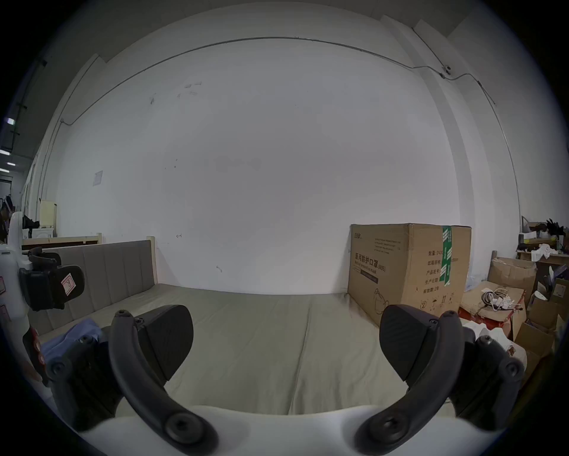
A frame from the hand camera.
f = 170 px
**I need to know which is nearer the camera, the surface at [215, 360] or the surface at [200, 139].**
The surface at [215, 360]

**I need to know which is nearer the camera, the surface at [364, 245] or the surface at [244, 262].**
The surface at [364, 245]

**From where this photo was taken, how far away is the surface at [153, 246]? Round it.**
108 cm

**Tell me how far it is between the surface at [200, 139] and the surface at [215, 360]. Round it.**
141 cm

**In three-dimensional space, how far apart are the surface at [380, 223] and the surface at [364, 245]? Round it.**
35 cm

